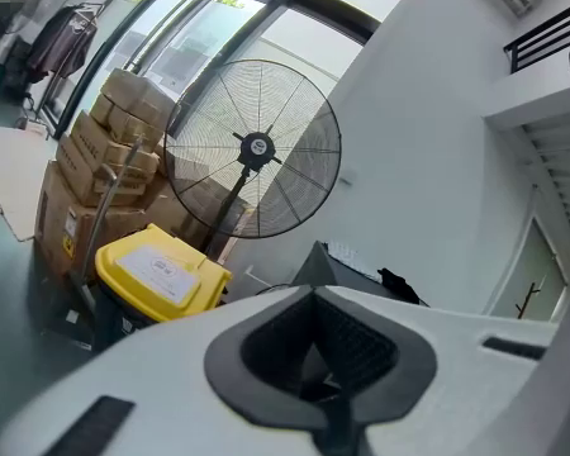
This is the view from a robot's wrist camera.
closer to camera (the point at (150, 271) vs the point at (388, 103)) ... the point at (150, 271)
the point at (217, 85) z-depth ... 66.1 centimetres
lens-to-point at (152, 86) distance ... 60.8 centimetres
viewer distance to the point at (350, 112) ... 102.0 centimetres
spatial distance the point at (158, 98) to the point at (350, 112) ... 106.4 centimetres
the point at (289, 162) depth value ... 86.2 centimetres
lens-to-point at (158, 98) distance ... 66.2 centimetres
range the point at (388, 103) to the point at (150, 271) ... 152.9 centimetres
